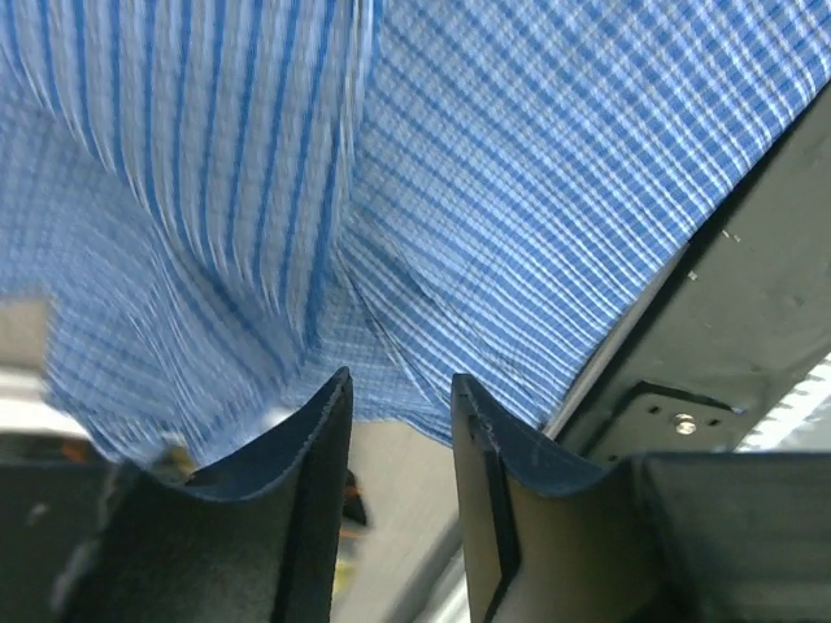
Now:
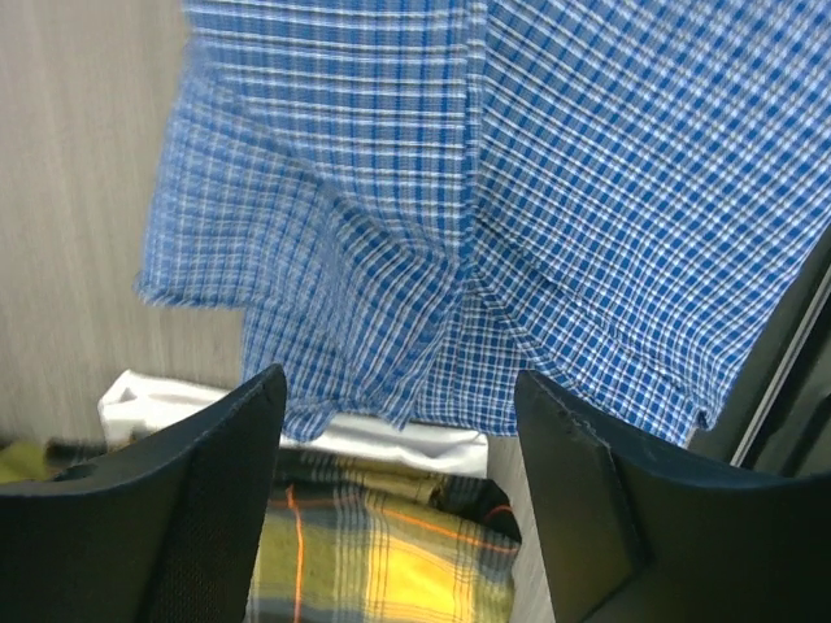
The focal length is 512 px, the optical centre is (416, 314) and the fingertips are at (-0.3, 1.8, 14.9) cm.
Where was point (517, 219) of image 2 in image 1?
[396, 229]
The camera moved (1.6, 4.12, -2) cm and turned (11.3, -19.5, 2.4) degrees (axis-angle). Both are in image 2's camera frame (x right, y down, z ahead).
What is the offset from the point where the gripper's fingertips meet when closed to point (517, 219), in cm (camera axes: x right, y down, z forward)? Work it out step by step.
Same point in image 1: (396, 229)
Lens distortion: small
Without the rotation = (396, 229) rotated by (-11.3, 19.5, -2.4) degrees = (573, 327)
Parallax in y = 327 - 219 = 108 px
Pixels from centre = 327 - 314 = 13 px
Depth = (focal length * move down - pixels from centre * move ahead) / parallax = (512 * 4.12 - 13 * (-2)) / 108 = (2109.44 - (-26)) / 108 = 2135.44 / 108 = 19.8 cm
Right of the camera = (x - centre x) * depth / focal length = (517 - 416) * 19.8 / 512 = 3.9 cm
Down from the camera = (y - centre y) * depth / focal length = (219 - 314) * 19.8 / 512 = -3.7 cm
From the fingertips = (right, down, depth) - fingertips = (3.9, -3.7, 19.8) - (-0.3, 1.8, 14.9) = (4.2, -5.5, 4.9) cm
Between the fingers? no
